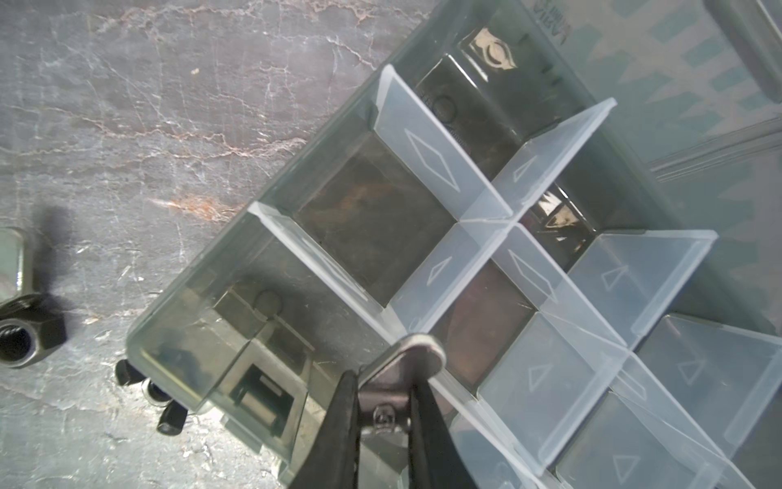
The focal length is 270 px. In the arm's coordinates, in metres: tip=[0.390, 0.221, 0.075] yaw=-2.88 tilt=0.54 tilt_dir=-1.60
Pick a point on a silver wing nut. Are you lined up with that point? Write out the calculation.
Silver wing nut: at (405, 355)
Going straight down, the gripper lands at: (386, 393)
Error right in the picture ≈ 0.003 m
Error up in the picture ≈ 0.018 m
Picture right, in the arm's axes = (cos(yaw), sin(yaw)) = (cos(-2.88), sin(-2.88)) = (-0.966, -0.259)
Picture up, in the arm's axes = (-sin(yaw), cos(yaw)) = (0.259, -0.966)
Move = error right × picture right + error up × picture up = 0.003 × (-0.966, -0.259) + 0.018 × (0.259, -0.966) = (0.002, -0.018) m
New position = tip + move = (0.390, 0.221) + (0.002, -0.018) = (0.392, 0.203) m
Distance to move = √(0.002² + (-0.018)²) = 0.018 m
Lined up (within 0.02 m)? 0.018 < 0.02, so yes
